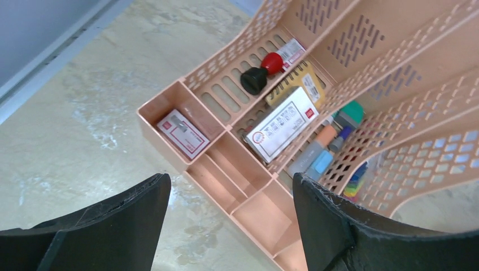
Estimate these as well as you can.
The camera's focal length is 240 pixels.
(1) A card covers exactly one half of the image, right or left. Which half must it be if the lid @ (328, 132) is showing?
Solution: Left
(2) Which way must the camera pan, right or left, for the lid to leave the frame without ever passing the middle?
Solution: Left
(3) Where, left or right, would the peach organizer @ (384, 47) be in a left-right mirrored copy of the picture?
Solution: Left
